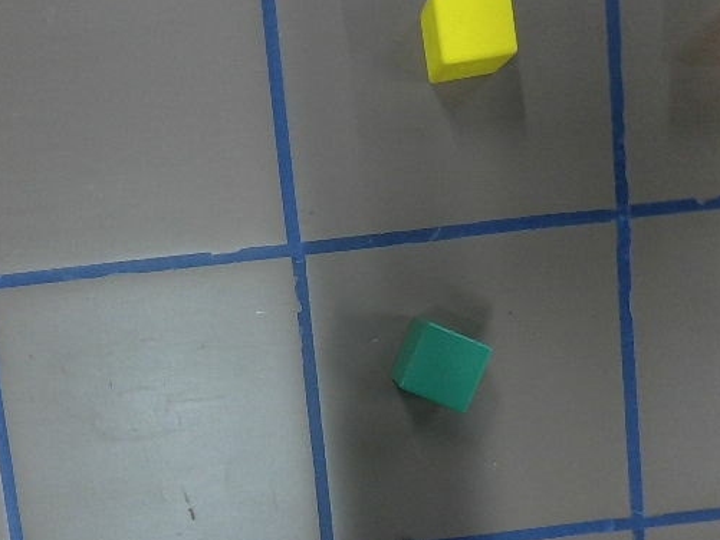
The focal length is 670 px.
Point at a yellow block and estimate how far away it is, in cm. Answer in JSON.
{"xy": [466, 22], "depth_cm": 42.7}
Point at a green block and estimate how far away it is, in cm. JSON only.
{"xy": [440, 364], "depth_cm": 44.8}
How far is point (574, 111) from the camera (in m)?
0.480
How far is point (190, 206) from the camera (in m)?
0.488
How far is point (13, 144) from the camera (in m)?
0.484
